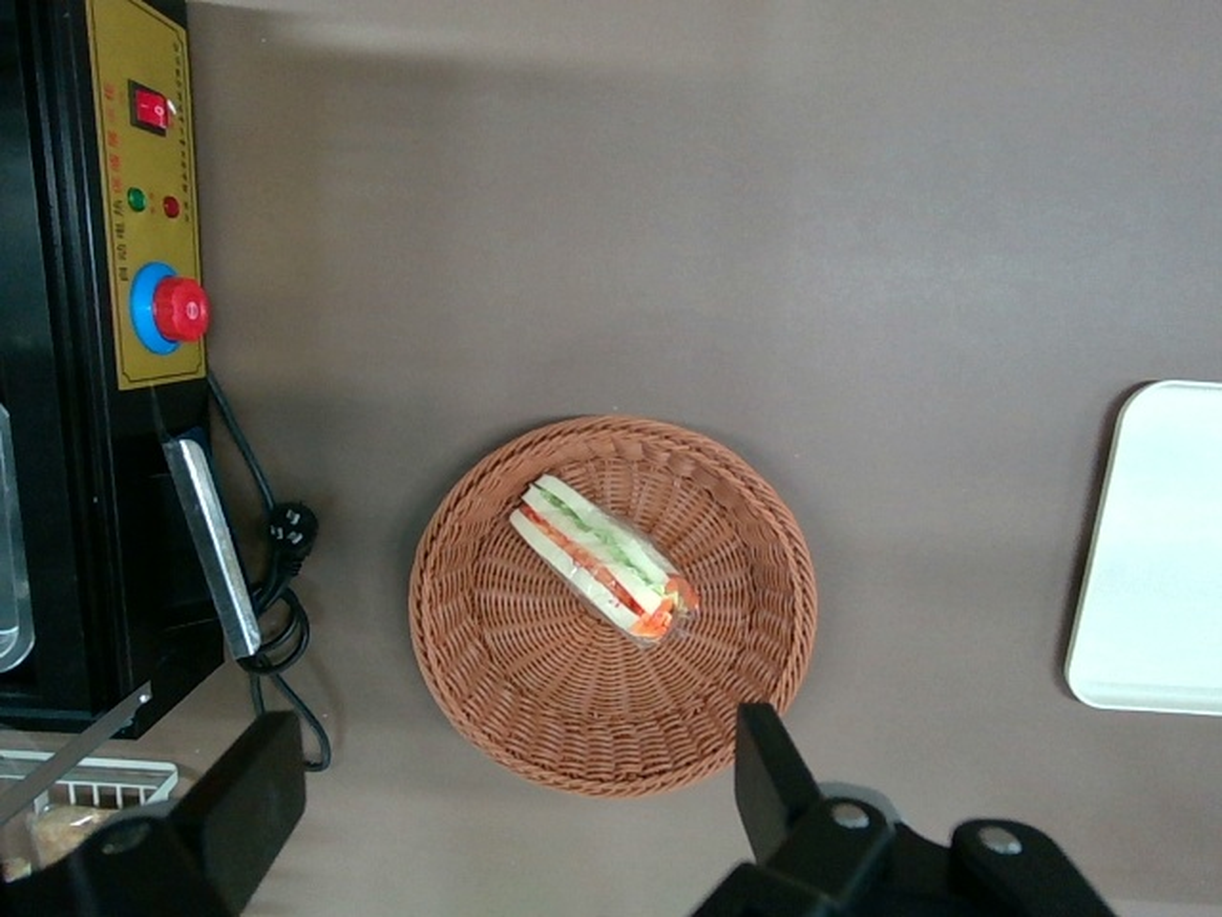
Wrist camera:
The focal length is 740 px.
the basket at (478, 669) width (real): 0.29 metres
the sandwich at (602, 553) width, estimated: 0.05 metres
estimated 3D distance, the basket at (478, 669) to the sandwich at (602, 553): 0.17 metres
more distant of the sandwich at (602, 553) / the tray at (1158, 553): The tray
